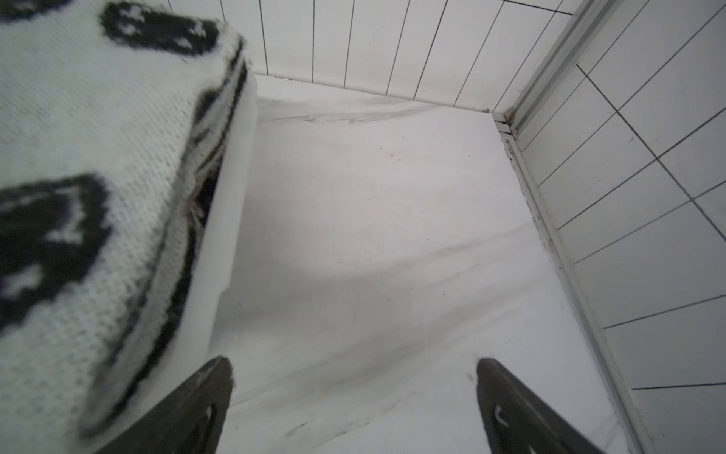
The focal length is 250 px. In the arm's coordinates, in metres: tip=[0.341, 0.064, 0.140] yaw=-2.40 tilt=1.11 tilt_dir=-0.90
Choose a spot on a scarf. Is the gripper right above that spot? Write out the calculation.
Scarf: at (78, 138)
Spot straight below the gripper: (333, 401)
Error right in the picture ≈ -0.126 m
Error up in the picture ≈ 0.076 m
Picture right, in the arm's axes = (cos(yaw), sin(yaw)) = (cos(-2.40), sin(-2.40)) = (-0.737, -0.675)
Picture up, in the arm's axes = (-sin(yaw), cos(yaw)) = (0.675, -0.737)
Move = error right * picture right + error up * picture up = -0.126 * (-0.737, -0.675) + 0.076 * (0.675, -0.737) = (0.144, 0.029) m
New position = tip + move = (0.341, 0.064) + (0.144, 0.029) = (0.485, 0.093) m
Distance to move = sqrt(0.144^2 + 0.029^2) = 0.147 m
Lined up (within 0.02 m)? 0.147 >= 0.02, so no
